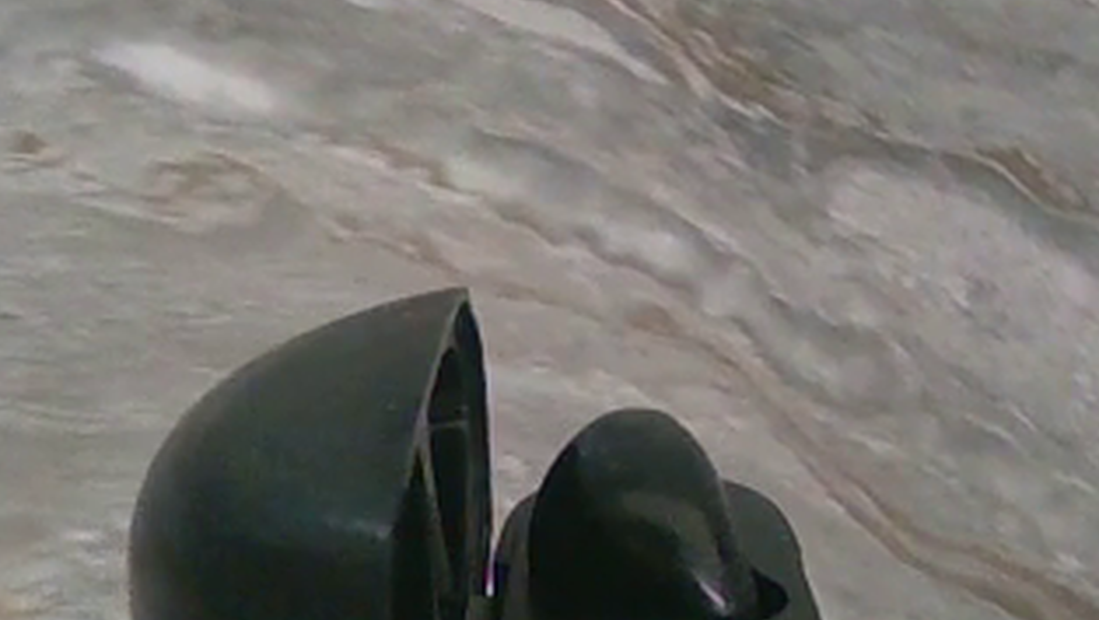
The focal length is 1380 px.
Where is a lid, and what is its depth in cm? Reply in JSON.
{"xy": [309, 555], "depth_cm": 6.7}
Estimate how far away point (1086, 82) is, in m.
0.367
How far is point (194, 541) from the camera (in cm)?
6.9
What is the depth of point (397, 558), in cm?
6.7
